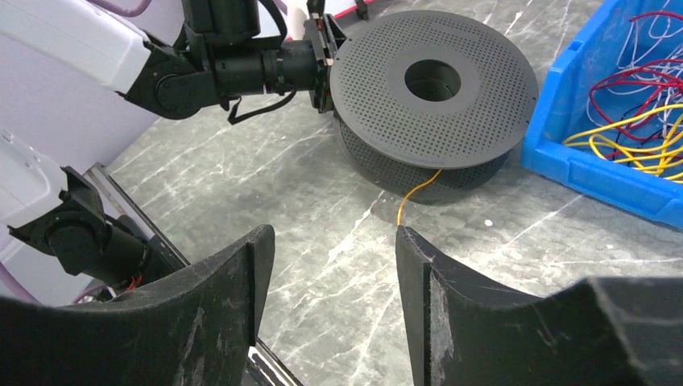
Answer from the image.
Q1. Which of point (332, 321) and point (584, 270) is at the greater distance from the camera?
A1. Point (332, 321)

Q2. In terms of distance from the camera, by what margin does point (291, 154) exceed point (145, 34)?
A2. 170 mm

Q3. If you measured straight from point (170, 157) to point (200, 24) with a ruler, what would you get?
A3. 327 mm

Q4. Camera-wise, point (255, 73) or point (170, 157), which is closer?
A4. Point (255, 73)

